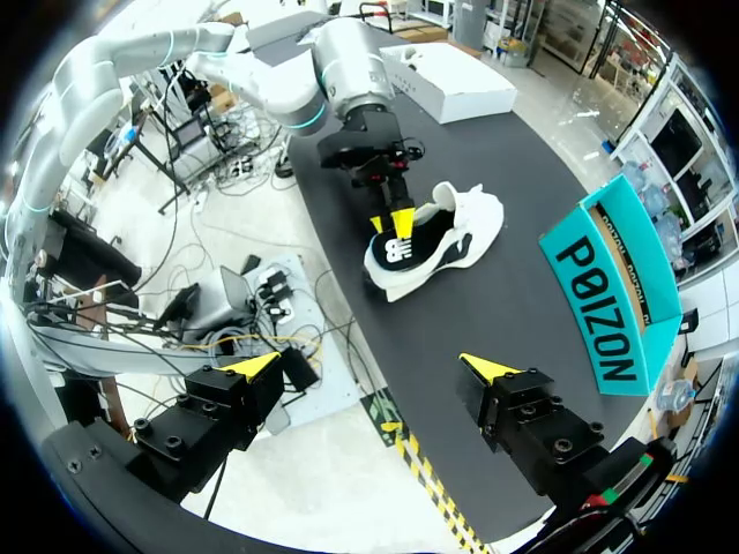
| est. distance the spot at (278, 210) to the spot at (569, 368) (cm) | 154.3 |
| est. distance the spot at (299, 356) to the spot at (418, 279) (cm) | 84.1 |
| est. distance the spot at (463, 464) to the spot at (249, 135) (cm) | 219.7 |
